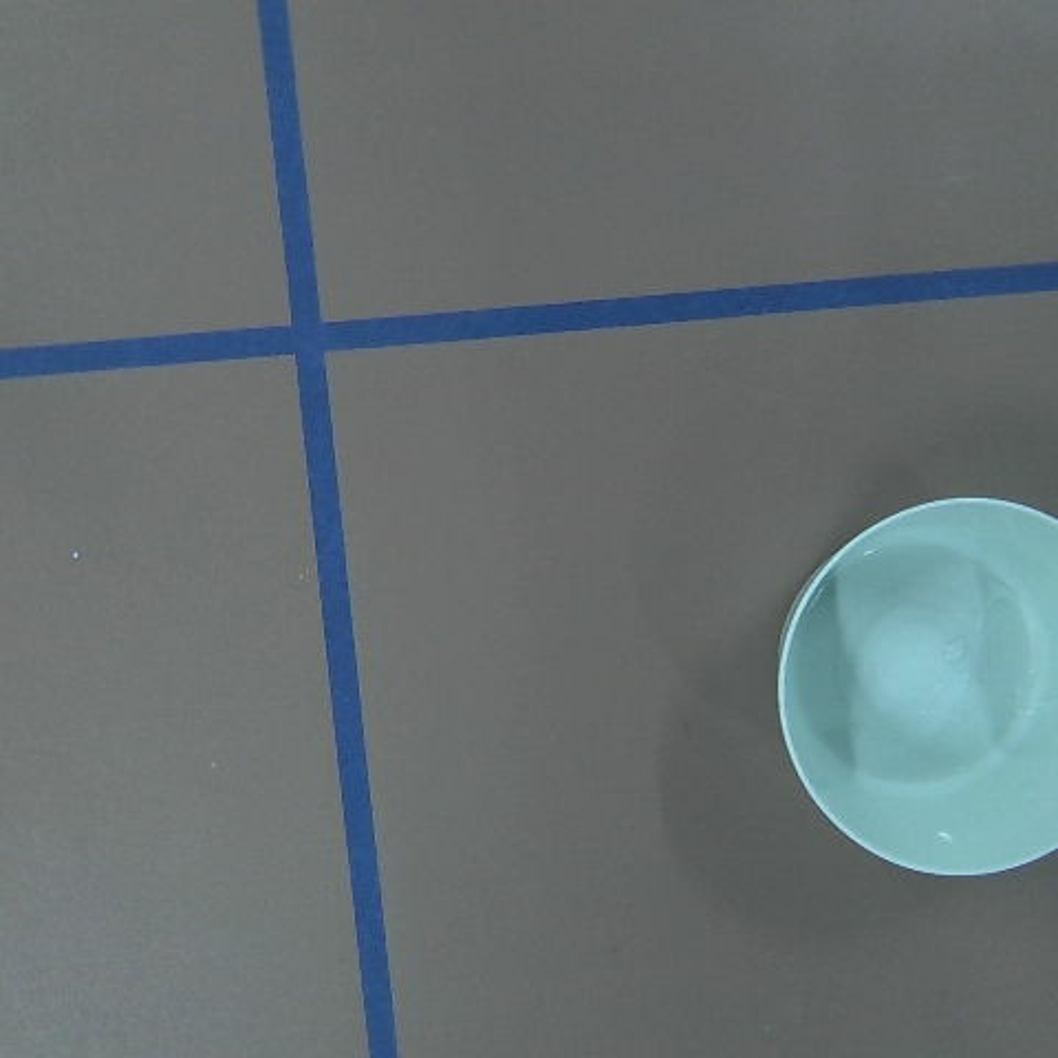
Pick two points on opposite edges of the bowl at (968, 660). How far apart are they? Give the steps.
True span ≈ 12.9 cm
Edges: (965, 499), (965, 873)
Apparent span = 873 − 499 = 374 px
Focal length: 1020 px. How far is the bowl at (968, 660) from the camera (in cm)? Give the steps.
Depth = focal length × true span / apparent span = 1020 × 12.9 / 374 = 35.2 cm
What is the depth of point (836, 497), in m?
0.37
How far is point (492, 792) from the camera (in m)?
0.37
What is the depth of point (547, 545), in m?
0.36
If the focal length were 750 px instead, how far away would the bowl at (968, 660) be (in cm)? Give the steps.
Depth = focal length × true span / apparent span = 750 × 12.9 / 374 = 25.9 cm
